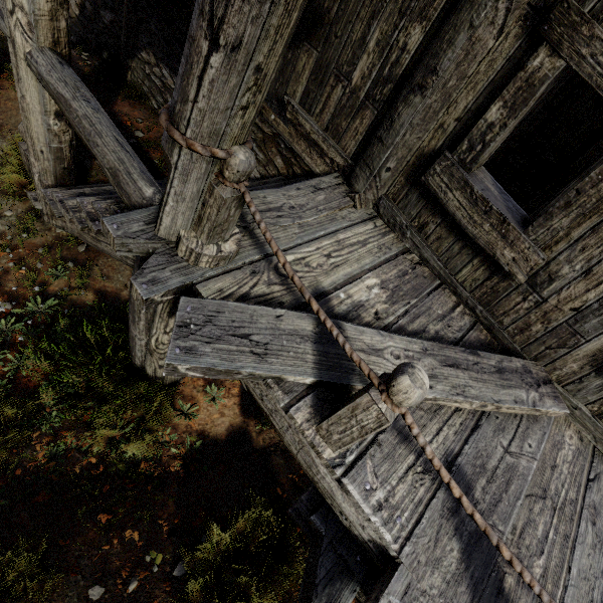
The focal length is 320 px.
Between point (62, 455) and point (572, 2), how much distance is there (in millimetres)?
5627

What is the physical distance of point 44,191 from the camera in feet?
12.1

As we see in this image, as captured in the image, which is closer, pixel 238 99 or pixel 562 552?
pixel 238 99

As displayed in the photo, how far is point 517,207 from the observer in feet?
10.1

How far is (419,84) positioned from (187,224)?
7.79 feet

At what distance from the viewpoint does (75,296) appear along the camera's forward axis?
4.17 meters

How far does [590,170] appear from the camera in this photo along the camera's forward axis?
255 cm

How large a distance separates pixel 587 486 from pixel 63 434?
4.91m

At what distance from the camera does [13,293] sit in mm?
3969

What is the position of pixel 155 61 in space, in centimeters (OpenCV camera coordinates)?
(-234, -384, 529)

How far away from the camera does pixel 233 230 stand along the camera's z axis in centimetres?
241

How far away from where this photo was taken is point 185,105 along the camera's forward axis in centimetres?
169

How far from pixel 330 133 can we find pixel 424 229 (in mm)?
1529

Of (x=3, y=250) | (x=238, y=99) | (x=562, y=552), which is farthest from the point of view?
(x=3, y=250)

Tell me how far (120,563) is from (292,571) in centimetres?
147

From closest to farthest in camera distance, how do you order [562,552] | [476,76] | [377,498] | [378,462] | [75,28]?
[377,498], [378,462], [562,552], [476,76], [75,28]

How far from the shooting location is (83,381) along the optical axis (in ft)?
11.6

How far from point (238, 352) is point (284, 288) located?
695mm

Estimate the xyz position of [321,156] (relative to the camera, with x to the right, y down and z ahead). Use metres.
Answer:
(0.23, -1.69, 3.78)

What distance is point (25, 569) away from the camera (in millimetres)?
2416

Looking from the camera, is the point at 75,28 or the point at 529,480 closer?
the point at 529,480

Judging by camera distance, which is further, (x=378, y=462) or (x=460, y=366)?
(x=460, y=366)

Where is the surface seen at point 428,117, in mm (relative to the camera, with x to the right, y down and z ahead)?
(1169, -1692, 2952)
